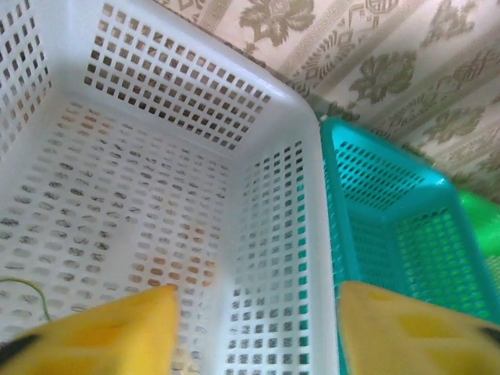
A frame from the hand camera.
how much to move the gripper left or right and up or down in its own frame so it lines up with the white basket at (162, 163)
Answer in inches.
Move the gripper 3.7 inches to the left and 1.6 inches down.

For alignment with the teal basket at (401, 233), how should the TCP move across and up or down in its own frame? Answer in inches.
To line the gripper up with the teal basket at (401, 233) in its own frame, it should move 8.8 inches to the right and 7.6 inches down.

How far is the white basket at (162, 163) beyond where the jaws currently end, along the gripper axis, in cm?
I'd say 21.7 centimetres.

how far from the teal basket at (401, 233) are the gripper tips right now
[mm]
Approximately 432 millimetres.

